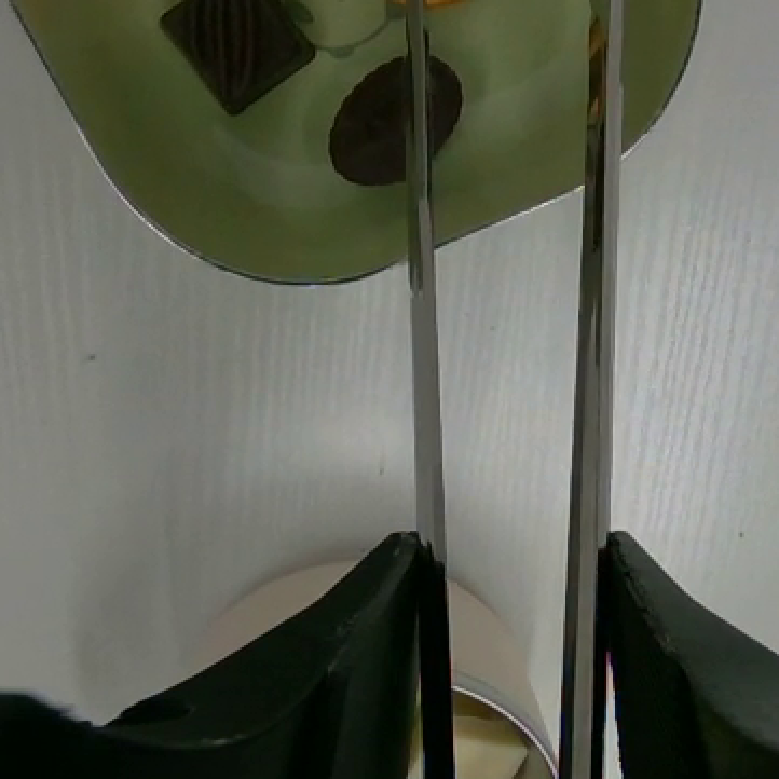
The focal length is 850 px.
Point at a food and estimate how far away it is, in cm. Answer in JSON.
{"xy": [229, 29], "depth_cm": 20.0}
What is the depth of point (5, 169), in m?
0.213
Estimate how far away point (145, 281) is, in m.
0.229
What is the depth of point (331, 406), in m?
0.250
